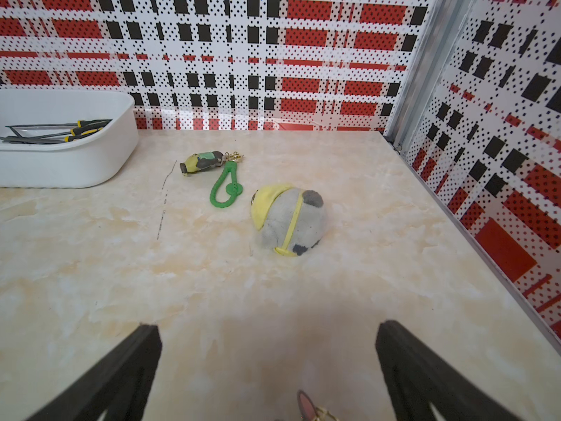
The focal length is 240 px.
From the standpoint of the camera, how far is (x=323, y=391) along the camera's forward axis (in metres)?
0.17

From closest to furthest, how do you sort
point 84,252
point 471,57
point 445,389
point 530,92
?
point 445,389
point 84,252
point 530,92
point 471,57

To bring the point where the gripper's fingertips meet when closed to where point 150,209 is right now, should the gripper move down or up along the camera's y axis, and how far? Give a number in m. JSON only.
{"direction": "up", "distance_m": 0.051}

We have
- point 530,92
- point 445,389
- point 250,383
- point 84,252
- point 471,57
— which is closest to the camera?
point 445,389

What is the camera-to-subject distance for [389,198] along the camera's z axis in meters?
0.33

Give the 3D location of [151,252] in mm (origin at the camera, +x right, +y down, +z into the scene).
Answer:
(-134, 40, 236)

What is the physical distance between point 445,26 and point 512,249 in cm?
31.2

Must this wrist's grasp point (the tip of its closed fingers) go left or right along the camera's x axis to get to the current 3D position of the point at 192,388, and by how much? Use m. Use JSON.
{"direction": "left", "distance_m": 0.056}

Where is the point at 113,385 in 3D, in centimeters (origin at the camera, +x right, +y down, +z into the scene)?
(-4.9, 4.8, 6.7)

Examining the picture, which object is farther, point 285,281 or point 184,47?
point 184,47

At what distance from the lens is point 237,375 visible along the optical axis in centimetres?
17.0

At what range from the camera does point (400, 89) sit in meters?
0.45

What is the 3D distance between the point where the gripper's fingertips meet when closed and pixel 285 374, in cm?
10.0

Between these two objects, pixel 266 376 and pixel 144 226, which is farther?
pixel 144 226

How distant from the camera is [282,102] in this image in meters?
0.45

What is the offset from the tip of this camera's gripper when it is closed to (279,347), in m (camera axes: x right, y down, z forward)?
(0.004, 0.050, 0.090)

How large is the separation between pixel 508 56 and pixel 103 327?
51.6cm

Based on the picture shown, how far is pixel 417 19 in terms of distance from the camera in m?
0.39

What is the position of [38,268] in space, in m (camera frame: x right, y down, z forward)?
(-0.233, 0.052, 0.211)

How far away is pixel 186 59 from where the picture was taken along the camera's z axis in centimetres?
39.5

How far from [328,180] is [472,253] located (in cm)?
17.9

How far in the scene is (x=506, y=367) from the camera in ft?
0.63

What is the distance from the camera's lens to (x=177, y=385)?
16.2 cm

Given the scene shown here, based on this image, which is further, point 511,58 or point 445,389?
point 511,58

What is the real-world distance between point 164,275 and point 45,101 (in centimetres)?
36.7

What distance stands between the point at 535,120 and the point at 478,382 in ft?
0.90

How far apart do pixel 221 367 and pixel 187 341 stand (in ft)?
0.11
